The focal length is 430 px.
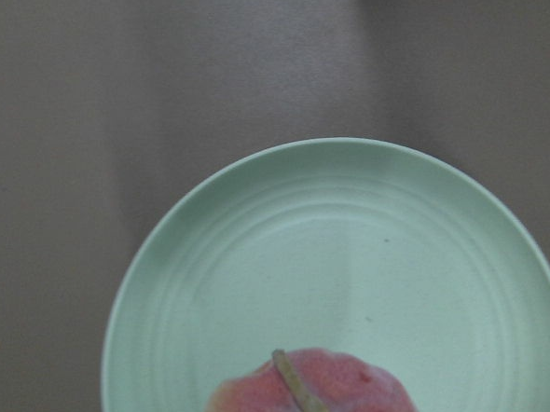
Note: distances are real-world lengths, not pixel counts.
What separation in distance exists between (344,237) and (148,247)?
105 millimetres

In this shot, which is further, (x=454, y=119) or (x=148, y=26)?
(x=148, y=26)

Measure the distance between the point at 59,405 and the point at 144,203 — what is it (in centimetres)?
12.6

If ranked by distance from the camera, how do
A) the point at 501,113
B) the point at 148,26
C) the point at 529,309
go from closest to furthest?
1. the point at 529,309
2. the point at 501,113
3. the point at 148,26

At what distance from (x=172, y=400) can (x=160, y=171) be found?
0.420ft

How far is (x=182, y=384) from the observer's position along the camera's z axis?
23.2 centimetres

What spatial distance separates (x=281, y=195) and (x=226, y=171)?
35 millimetres

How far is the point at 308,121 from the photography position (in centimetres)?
25.2

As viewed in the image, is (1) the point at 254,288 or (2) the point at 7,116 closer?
(1) the point at 254,288

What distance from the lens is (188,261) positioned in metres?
0.234

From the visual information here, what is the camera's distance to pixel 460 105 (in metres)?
0.246

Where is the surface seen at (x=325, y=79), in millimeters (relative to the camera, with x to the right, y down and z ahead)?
(30, -75, 254)

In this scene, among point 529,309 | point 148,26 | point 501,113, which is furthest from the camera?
point 148,26

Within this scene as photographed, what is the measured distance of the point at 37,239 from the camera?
0.850 feet

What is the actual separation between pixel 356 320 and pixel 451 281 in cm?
5.5

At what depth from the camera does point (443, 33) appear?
25.1 cm

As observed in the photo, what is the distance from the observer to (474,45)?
24.9 centimetres

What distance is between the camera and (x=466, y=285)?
23.0 centimetres

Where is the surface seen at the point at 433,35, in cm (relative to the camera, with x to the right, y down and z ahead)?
(9.3, -10.0, 25.2)

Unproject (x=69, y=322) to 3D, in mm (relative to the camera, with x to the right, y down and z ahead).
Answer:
(-121, 68, 252)

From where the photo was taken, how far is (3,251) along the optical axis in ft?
0.854

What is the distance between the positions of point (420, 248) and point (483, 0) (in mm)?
151

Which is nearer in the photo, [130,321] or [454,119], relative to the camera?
[130,321]
